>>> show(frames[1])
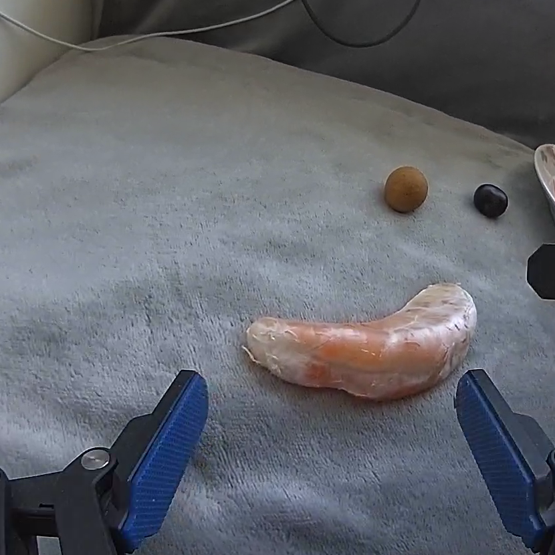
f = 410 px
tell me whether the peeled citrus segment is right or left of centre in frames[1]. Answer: Right.
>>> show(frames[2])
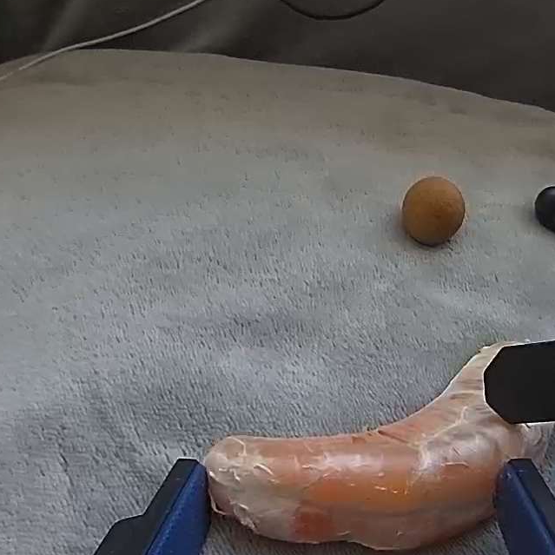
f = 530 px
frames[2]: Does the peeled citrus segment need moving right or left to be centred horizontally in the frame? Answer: Left.
